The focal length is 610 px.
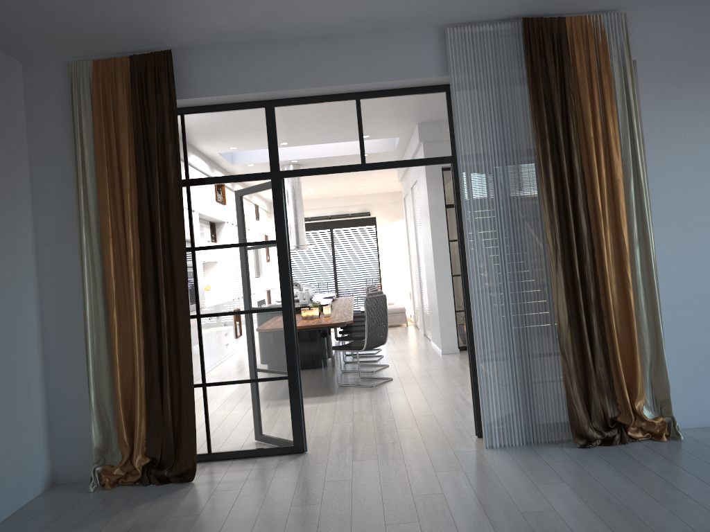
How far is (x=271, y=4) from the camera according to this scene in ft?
12.8

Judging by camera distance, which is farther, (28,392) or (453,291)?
(453,291)

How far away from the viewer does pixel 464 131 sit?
444 centimetres

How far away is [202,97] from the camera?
4500 mm

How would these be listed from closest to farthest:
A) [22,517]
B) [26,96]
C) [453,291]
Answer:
[22,517] → [26,96] → [453,291]

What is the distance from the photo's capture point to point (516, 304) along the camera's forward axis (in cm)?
443

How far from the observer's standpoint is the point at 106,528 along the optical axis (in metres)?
3.52

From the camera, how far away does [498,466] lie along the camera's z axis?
3983mm

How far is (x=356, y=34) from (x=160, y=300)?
2.38 meters

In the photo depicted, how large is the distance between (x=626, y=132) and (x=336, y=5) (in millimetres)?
2240

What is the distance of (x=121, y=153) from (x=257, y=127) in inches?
39.6

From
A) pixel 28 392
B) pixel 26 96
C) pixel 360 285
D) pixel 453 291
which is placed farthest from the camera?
pixel 360 285

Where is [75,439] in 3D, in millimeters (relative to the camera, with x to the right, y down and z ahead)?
(-2019, 1369, 4435)

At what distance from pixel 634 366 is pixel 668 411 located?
16.2 inches

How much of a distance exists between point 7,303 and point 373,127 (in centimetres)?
283

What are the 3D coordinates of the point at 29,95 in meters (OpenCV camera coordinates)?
(-2.38, -1.13, 4.50)

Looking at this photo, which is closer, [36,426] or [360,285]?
[36,426]

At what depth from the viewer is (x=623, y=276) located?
4331 mm

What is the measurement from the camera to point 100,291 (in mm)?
4387

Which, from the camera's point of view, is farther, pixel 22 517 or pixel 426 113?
pixel 426 113

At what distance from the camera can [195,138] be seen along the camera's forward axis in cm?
471

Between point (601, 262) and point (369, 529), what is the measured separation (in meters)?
2.44

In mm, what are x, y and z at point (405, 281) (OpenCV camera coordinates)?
(1427, 888, 17215)
